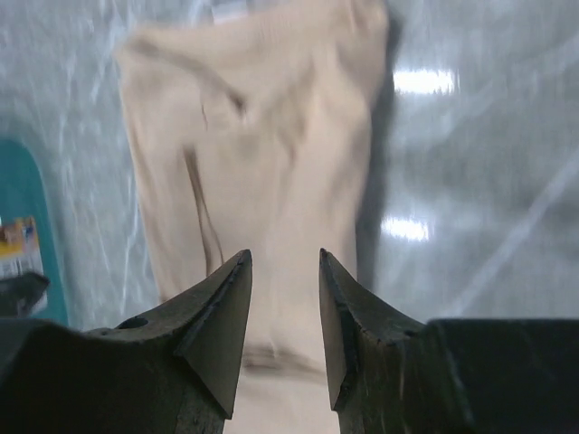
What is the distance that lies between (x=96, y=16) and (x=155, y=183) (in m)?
0.158

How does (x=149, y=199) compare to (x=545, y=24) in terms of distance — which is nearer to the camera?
(x=545, y=24)

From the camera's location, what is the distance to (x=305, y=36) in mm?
214

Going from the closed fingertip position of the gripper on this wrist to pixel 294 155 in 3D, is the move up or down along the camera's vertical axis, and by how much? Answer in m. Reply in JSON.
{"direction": "up", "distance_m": 0.058}

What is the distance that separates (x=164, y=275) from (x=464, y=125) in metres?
0.302

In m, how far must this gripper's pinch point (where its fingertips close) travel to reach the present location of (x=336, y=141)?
0.100

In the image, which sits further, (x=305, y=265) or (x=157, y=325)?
(x=305, y=265)

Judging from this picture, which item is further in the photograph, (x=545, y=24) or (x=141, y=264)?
(x=141, y=264)

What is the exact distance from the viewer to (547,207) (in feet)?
0.555

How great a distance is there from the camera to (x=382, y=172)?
8.24 inches

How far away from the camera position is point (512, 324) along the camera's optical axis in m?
0.034

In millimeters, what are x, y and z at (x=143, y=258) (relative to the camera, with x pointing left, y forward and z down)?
(160, 370, 45)

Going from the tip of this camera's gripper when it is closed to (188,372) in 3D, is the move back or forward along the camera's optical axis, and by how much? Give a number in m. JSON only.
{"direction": "back", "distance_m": 0.080}

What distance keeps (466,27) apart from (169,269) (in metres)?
0.311

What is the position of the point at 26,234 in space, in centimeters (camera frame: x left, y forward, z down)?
(33.4, 43.5, 2.4)

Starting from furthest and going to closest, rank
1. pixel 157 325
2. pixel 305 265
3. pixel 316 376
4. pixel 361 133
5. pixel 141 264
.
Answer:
1. pixel 141 264
2. pixel 316 376
3. pixel 305 265
4. pixel 361 133
5. pixel 157 325

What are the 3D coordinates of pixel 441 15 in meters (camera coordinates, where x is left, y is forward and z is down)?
(-0.071, 0.173, -0.098)

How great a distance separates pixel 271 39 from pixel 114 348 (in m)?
0.224

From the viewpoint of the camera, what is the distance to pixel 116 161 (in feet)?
1.160

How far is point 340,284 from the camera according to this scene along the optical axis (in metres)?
0.104

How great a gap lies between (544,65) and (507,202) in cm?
6.4

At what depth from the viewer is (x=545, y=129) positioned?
162mm

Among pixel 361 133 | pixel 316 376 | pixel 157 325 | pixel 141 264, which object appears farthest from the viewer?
pixel 141 264

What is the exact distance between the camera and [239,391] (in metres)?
0.338

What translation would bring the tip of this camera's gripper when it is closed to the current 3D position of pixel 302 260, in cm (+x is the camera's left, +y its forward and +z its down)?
(-0.9, 10.8, 1.4)

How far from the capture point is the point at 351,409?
7.2 centimetres

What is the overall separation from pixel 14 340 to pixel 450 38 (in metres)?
0.200
